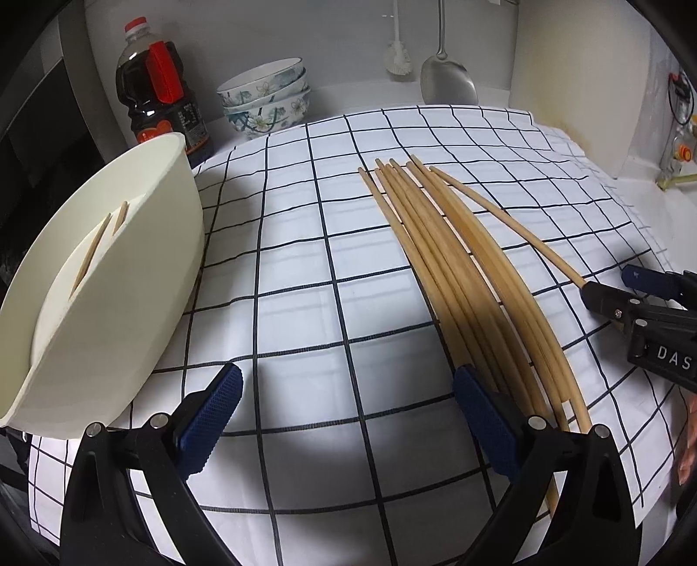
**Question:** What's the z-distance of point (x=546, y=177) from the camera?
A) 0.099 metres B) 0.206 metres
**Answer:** B

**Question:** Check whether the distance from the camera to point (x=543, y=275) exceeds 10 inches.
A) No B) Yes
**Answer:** A

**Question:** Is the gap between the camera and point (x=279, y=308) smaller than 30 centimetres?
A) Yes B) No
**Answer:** A

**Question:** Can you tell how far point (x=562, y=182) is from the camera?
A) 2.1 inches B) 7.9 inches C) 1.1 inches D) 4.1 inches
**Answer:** B

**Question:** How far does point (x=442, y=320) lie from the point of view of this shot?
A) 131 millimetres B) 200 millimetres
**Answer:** A

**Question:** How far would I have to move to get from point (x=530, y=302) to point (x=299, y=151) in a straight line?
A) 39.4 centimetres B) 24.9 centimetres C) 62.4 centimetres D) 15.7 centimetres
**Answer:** B

